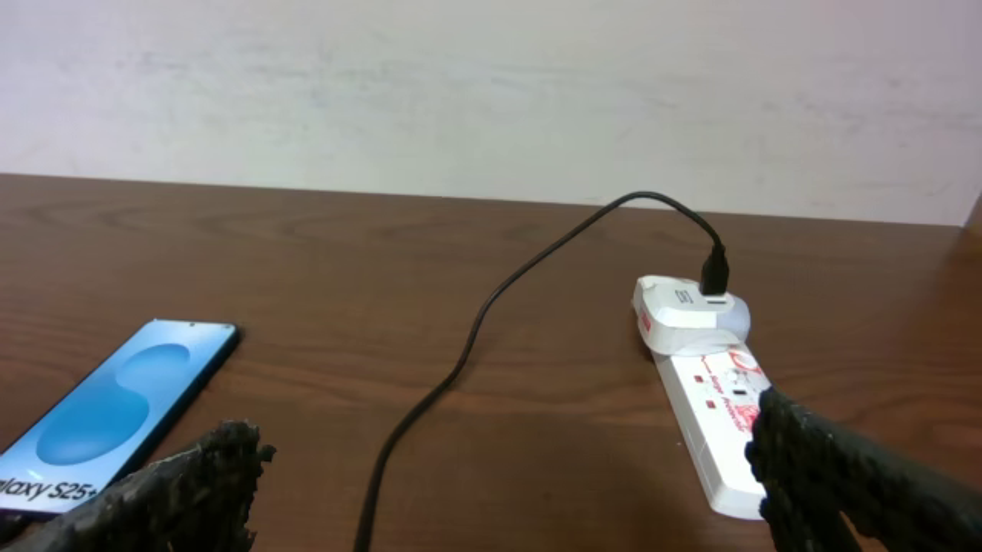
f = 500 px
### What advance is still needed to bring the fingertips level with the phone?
Around 143 mm.

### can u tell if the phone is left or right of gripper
Left.

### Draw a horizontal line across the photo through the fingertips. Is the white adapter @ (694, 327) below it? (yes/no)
No.

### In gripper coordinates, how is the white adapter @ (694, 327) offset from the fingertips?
132 mm right, 93 mm down, 206 mm forward.

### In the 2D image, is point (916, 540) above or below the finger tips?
Below.

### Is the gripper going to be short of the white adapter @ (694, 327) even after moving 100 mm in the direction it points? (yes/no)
Yes.

